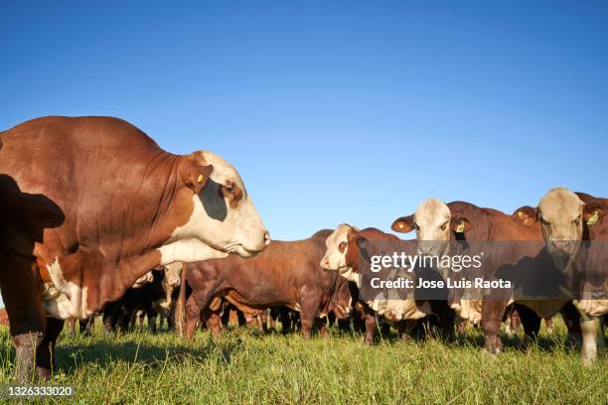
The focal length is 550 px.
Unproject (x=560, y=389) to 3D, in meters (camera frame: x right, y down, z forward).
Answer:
(2.39, 1.74, 5.09)

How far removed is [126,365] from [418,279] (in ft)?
20.6

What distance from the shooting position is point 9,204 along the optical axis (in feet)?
14.4

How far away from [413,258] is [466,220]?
2623 mm

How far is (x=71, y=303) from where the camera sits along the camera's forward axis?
478cm

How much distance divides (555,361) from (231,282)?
9080mm

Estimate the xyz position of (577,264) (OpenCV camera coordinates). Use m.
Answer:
(4.02, 0.91, 8.05)

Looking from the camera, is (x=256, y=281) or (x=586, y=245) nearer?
(x=586, y=245)

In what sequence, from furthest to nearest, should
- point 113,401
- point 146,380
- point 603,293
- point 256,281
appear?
1. point 256,281
2. point 603,293
3. point 146,380
4. point 113,401

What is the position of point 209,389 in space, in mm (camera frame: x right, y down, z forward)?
(-832, 1643, 4809)

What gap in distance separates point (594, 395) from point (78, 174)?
15.9 feet

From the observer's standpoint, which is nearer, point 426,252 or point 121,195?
point 121,195

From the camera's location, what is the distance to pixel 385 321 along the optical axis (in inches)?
543

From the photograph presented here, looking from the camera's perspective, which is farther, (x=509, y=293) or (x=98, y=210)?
(x=509, y=293)

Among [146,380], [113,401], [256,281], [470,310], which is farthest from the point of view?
[256,281]

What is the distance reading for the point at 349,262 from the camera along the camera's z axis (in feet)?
41.1

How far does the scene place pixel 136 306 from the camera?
16.4m

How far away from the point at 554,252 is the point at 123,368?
19.0ft

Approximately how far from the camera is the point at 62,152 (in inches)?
186

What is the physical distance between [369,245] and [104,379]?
834 cm

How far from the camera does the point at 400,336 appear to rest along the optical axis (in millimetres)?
12516

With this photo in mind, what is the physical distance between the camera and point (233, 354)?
7.08m

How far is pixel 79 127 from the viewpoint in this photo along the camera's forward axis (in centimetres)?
496
